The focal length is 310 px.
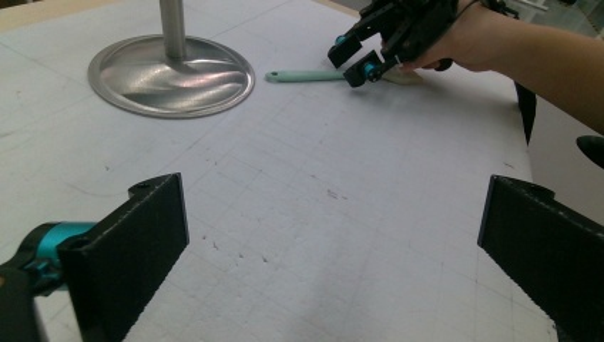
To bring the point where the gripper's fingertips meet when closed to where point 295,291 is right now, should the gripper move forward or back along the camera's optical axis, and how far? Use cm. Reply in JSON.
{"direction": "forward", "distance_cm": 6.4}

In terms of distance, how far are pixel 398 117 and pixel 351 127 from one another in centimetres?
6.4

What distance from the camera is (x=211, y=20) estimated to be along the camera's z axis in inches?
15.52

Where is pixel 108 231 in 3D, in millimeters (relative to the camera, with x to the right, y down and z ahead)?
(-39, 12, 61)

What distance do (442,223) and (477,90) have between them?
0.268 meters

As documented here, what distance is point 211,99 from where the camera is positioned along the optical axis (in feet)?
0.918

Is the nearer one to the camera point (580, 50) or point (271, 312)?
point (271, 312)

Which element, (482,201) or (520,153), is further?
(520,153)

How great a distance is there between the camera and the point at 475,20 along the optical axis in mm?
315

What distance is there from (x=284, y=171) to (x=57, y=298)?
152 millimetres

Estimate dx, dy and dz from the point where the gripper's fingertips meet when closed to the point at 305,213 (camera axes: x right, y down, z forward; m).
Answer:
(-0.007, 0.022, 0.104)

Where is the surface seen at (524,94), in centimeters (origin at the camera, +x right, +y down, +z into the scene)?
(29.9, -10.3, 41.2)

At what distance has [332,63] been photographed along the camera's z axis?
382mm

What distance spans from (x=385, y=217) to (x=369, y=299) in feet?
0.219

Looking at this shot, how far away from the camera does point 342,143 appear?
0.918 feet

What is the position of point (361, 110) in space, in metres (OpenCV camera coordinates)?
(0.061, -0.063, 0.323)

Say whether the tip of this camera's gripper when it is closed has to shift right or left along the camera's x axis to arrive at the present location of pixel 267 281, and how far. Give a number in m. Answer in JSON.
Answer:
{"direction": "left", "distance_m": 0.030}

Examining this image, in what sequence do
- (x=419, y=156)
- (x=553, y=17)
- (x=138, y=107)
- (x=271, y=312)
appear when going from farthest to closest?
(x=553, y=17)
(x=419, y=156)
(x=138, y=107)
(x=271, y=312)

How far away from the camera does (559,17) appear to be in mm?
3634

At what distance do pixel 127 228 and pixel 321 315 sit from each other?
134 mm

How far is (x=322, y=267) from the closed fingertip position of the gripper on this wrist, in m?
0.094

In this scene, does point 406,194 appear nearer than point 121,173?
No

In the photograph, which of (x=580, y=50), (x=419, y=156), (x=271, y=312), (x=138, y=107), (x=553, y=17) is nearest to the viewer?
(x=271, y=312)

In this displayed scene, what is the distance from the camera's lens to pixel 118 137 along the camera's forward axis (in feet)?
0.754

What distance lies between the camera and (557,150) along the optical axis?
1.631 meters

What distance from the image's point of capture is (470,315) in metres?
0.190

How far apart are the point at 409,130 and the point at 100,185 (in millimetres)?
273
